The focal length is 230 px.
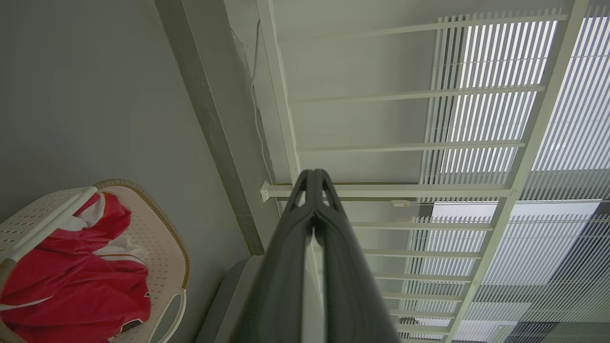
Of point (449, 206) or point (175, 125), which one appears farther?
point (449, 206)

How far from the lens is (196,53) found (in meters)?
0.607

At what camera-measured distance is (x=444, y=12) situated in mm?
759

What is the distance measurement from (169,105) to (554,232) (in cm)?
168.9

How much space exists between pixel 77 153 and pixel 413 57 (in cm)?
100.8

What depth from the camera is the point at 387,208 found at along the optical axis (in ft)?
3.809

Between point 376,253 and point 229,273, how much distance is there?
2.345 feet

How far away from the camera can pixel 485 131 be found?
0.858 metres

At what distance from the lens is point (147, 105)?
0.532m

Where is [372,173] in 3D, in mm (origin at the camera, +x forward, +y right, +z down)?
(1118, 322, 45)

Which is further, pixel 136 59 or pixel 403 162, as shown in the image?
pixel 403 162

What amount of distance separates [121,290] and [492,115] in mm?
1149

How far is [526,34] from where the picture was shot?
27.47 inches

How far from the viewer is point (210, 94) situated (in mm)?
663

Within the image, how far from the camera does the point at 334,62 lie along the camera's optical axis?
3.012 ft

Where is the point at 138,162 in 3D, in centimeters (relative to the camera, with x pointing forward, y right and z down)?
(50.6, -36.6, -0.3)

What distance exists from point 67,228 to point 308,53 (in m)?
0.871

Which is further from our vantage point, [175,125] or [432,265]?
[432,265]

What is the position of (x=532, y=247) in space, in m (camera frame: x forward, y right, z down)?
(1.117, 1.139, 0.418)

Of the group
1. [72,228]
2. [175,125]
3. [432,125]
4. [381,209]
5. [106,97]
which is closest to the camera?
[72,228]

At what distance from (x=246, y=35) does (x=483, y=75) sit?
83.9cm

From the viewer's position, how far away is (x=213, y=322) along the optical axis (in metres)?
0.644

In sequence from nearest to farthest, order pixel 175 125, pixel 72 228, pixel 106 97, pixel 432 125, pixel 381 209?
pixel 72 228, pixel 106 97, pixel 175 125, pixel 432 125, pixel 381 209
